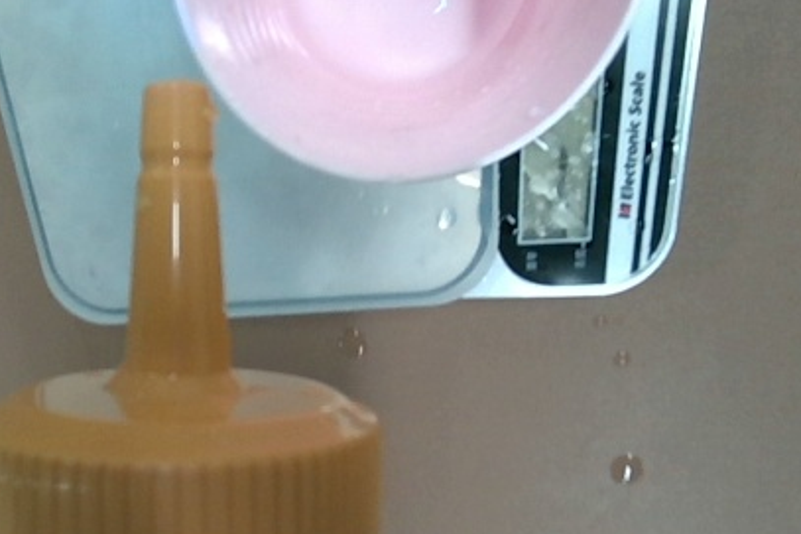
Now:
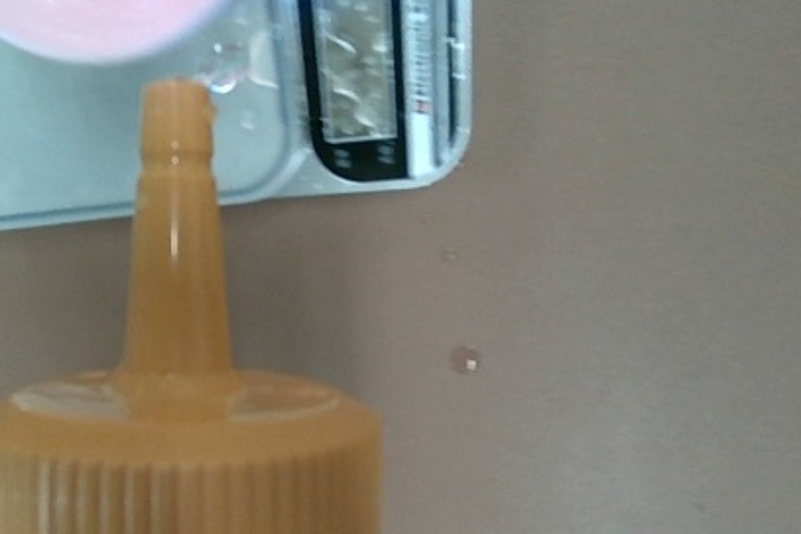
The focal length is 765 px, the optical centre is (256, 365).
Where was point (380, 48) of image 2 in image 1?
[587, 148]
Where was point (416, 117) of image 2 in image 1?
[618, 221]
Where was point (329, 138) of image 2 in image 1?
[520, 239]
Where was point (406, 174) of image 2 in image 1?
[601, 280]
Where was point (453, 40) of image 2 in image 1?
[670, 144]
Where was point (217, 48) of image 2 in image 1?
hidden
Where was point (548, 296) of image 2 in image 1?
[727, 407]
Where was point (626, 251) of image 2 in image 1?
out of view
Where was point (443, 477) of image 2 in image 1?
out of view
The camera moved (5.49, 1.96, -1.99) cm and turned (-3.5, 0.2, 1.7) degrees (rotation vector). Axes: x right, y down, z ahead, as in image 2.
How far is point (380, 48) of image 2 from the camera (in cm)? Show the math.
In image 1: (587, 148)
Lens distortion: small
Without the rotation = (587, 148) rotated by (3.5, -0.2, -1.7) degrees = (583, 87)
Shift in x = 583 - 380 = 203 px
Pixels from centre = 583 - 256 = 327 px
Depth = (focal length * move right - pixels from centre * move ahead) / shift = (765 * 5.49 - 327 * (-1.99)) / 203 = (4199.85 - (-650.73)) / 203 = 4850.58 / 203 = 23.9 cm
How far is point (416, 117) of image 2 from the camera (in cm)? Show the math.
In image 1: (618, 221)
Lens distortion: small
Without the rotation = (618, 221) rotated by (3.5, -0.2, -1.7) degrees = (615, 161)
Shift in x = 615 - 416 = 199 px
Pixels from centre = 615 - 256 = 359 px
Depth = (focal length * move right - pixels from centre * move ahead) / shift = (765 * 5.49 - 359 * (-1.99)) / 199 = (4199.85 - (-714.41)) / 199 = 4914.26 / 199 = 24.7 cm
